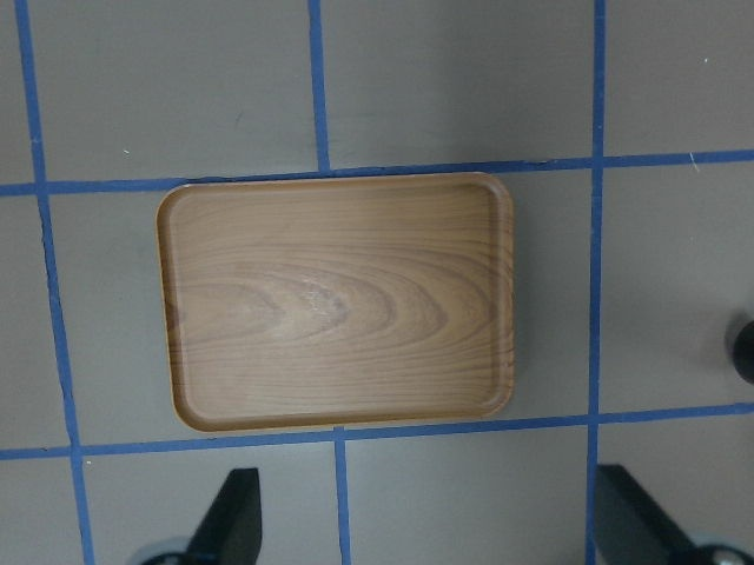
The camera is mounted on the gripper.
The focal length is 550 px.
Could a parallel gripper set to 20 in close around the tray seen at 333,300?
=> yes
Need depth of the tray seen at 333,300 from the camera.
=> The depth is 19.3 in.
